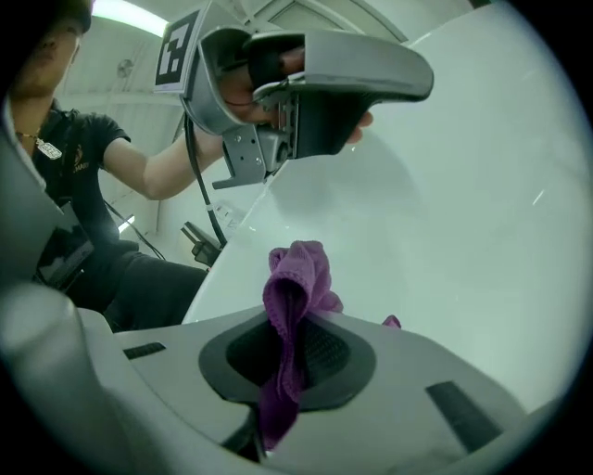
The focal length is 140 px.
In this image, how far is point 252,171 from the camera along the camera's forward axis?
0.350ft

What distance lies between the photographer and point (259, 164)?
0.336 ft

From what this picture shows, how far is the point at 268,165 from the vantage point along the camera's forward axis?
0.104 m

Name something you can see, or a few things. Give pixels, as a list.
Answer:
- cloth (296, 274)

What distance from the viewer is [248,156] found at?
0.099 meters
